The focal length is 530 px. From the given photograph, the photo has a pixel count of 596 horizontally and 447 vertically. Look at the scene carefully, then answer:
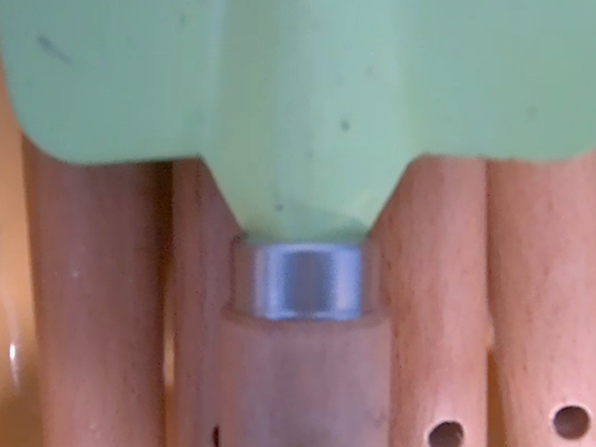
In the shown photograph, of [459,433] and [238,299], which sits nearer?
[238,299]

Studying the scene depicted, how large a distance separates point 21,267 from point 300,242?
0.08 metres

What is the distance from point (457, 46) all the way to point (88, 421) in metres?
0.08

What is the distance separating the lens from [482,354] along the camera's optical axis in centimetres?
10.2

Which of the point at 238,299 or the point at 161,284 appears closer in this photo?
the point at 238,299

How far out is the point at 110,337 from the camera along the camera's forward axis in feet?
0.31

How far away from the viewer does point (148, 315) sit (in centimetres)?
9.6

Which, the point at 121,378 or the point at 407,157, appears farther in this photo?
the point at 121,378

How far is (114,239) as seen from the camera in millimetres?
92

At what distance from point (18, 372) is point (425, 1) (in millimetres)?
112

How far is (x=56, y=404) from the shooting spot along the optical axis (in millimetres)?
96

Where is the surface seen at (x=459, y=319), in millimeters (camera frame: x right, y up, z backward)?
(30, -17, -98)

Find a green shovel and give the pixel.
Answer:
(313, 29)

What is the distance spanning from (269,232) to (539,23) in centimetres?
3.9

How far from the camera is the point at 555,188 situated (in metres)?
0.10

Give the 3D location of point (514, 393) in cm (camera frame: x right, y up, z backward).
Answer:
(4.2, -3.2, -10.2)

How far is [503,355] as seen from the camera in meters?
0.10

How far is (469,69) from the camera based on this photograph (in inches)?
2.58
